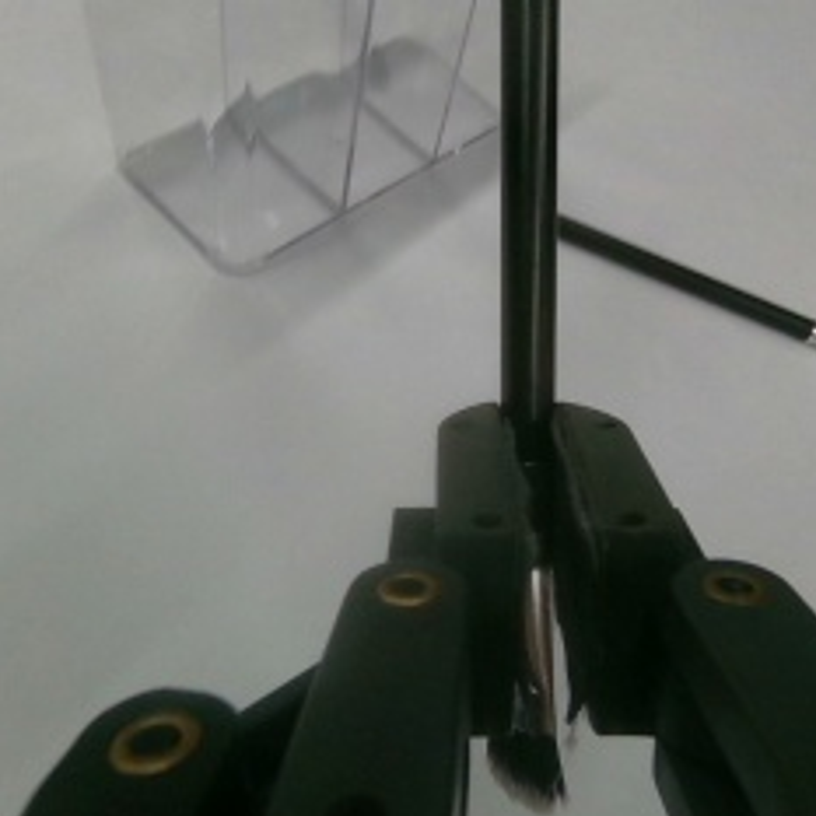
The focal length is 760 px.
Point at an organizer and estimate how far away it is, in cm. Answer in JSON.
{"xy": [271, 127], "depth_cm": 18.5}
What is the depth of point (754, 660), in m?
0.06
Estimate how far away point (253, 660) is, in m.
0.17
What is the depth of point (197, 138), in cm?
18.6
